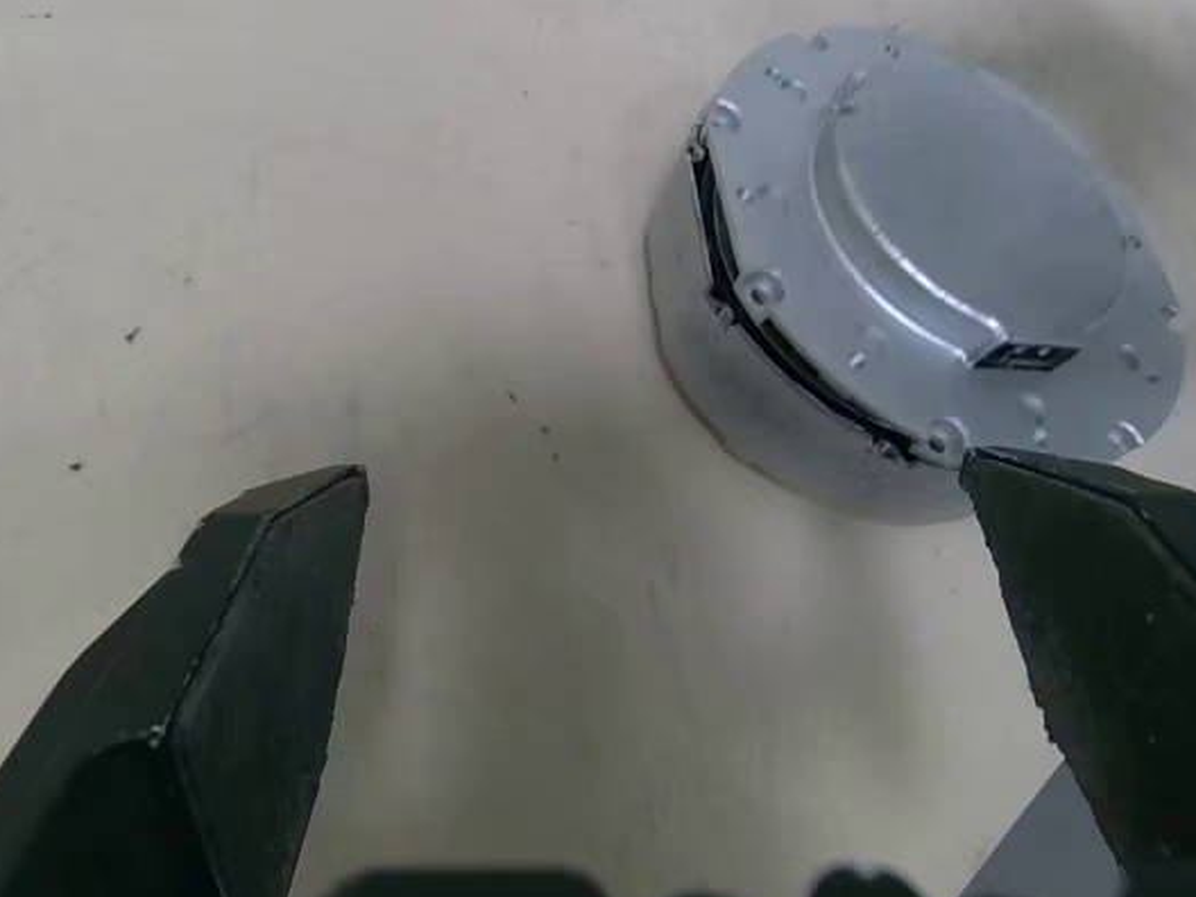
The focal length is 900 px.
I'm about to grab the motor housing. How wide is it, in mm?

88 millimeters

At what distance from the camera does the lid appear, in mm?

137 millimeters

